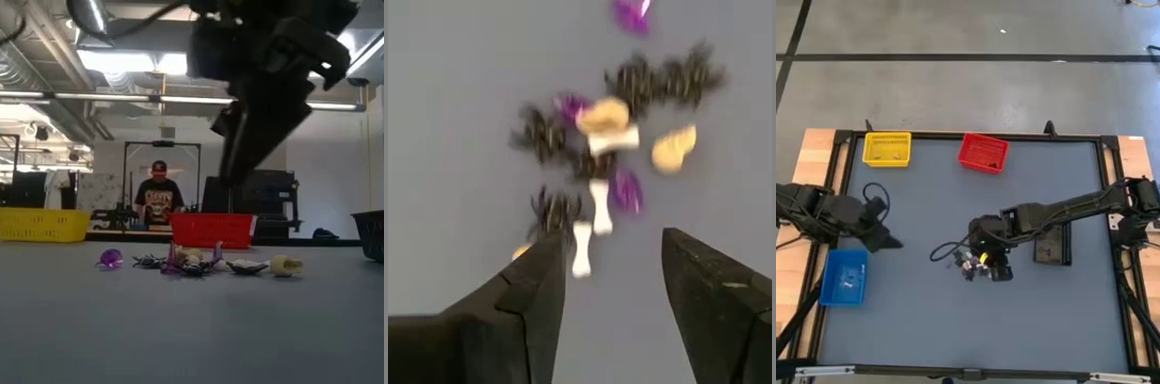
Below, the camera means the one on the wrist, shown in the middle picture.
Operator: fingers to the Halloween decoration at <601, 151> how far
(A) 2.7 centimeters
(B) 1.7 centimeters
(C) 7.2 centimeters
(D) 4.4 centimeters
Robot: C
